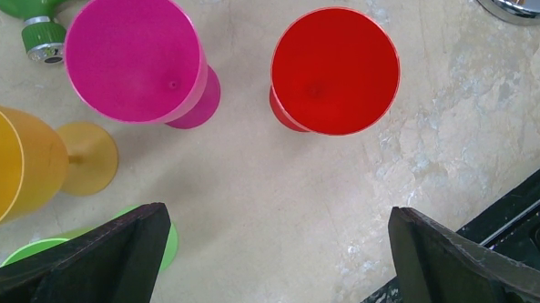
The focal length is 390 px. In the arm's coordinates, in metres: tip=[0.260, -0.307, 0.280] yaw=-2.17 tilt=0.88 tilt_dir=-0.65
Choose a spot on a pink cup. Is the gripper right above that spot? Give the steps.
Pink cup: at (143, 77)
Where the gripper would land: (269, 181)
Gap right in the image ≈ -0.106 m
Gap up in the image ≈ 0.088 m
Image right, in the arm's axes = (cos(yaw), sin(yaw)) = (cos(-2.17), sin(-2.17)) = (-0.564, -0.826)
Image up, in the arm's axes = (-sin(yaw), cos(yaw)) = (0.826, -0.564)
Move = gap right * image right + gap up * image up = -0.106 * (-0.564, -0.826) + 0.088 * (0.826, -0.564) = (0.132, 0.038) m
New position = tip + move = (0.260, -0.307) + (0.132, 0.038) = (0.392, -0.269) m
Length of the move = sqrt(0.132^2 + 0.038^2) = 0.137 m
Lined up (within 0.02 m)? 0.137 >= 0.02, so no
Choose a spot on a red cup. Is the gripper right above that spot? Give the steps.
Red cup: at (336, 59)
Where the gripper would land: (269, 181)
Gap right in the image ≈ 0.050 m
Gap up in the image ≈ 0.102 m
Image right, in the arm's axes = (cos(yaw), sin(yaw)) = (cos(-2.17), sin(-2.17)) = (-0.564, -0.826)
Image up, in the arm's axes = (-sin(yaw), cos(yaw)) = (0.826, -0.564)
Move = gap right * image right + gap up * image up = 0.050 * (-0.564, -0.826) + 0.102 * (0.826, -0.564) = (0.056, -0.099) m
New position = tip + move = (0.260, -0.307) + (0.056, -0.099) = (0.316, -0.406) m
Length of the move = sqrt(0.056^2 + (-0.099)^2) = 0.114 m
Lined up (within 0.02 m)? 0.114 >= 0.02, so no
